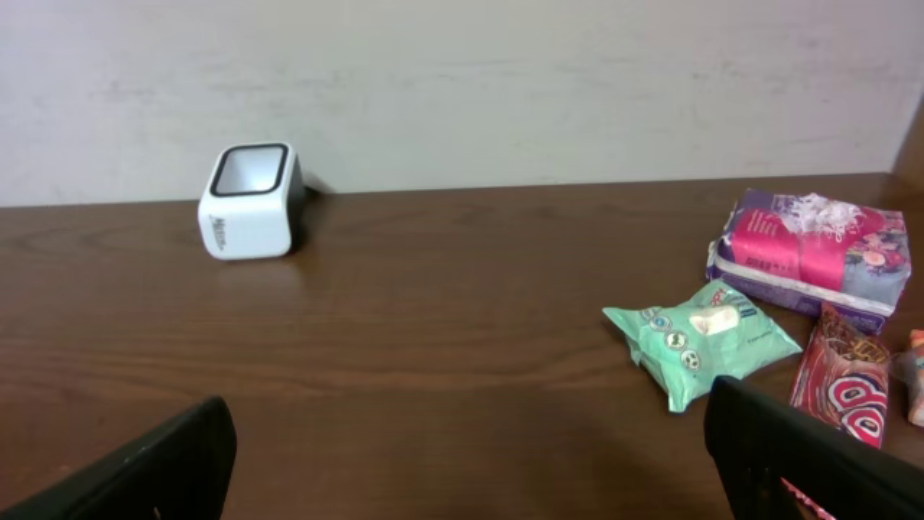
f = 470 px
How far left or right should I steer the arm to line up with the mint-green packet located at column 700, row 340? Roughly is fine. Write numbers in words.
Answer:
right by sixteen centimetres
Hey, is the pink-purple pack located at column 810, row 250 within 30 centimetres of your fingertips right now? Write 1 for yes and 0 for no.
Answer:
0
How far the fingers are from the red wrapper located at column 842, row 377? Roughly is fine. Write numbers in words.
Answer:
thirty-one centimetres
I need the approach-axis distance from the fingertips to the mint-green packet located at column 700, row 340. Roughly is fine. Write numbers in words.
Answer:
eighteen centimetres
